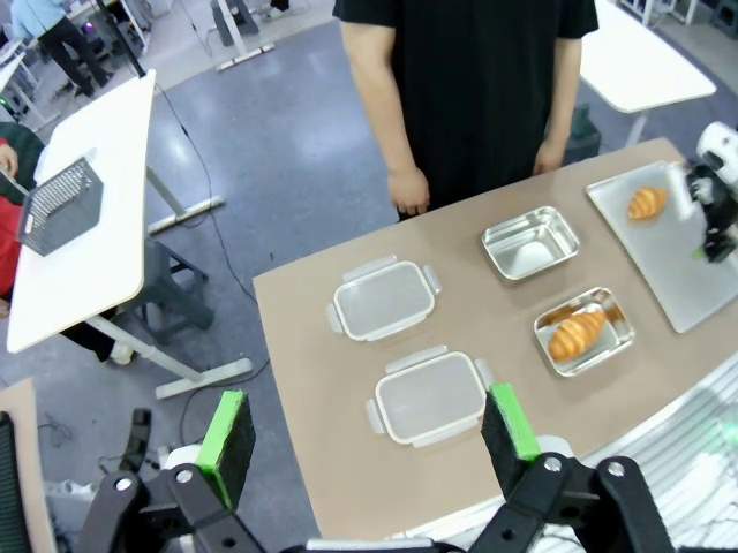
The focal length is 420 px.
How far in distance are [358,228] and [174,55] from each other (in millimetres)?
2943

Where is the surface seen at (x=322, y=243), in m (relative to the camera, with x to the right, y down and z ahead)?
(-0.223, -0.187, 1.993)

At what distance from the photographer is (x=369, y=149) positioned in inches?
88.27

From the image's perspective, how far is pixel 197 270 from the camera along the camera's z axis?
1.927 meters

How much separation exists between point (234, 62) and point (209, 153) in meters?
1.082

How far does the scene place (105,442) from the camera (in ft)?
5.498

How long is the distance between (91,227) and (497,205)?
1170mm

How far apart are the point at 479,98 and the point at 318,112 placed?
195.4 centimetres

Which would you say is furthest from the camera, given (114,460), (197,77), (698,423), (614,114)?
(197,77)

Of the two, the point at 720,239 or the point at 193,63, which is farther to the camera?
the point at 193,63

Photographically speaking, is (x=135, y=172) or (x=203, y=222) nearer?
(x=135, y=172)

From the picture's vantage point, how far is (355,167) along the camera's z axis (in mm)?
2190

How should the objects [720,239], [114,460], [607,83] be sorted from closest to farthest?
[720,239] → [607,83] → [114,460]

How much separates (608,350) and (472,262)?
335mm

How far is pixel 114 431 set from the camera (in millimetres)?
1702

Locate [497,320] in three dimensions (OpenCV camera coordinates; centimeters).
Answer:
(25.0, 7.4, 78.4)

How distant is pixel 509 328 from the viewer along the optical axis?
0.773 metres

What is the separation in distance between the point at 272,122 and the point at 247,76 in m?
0.717

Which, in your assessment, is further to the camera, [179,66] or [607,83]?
[179,66]

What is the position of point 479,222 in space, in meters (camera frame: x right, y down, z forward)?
(0.242, -0.131, 0.890)

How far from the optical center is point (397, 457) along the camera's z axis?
695 millimetres

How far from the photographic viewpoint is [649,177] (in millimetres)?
888

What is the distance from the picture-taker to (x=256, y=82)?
2.761m
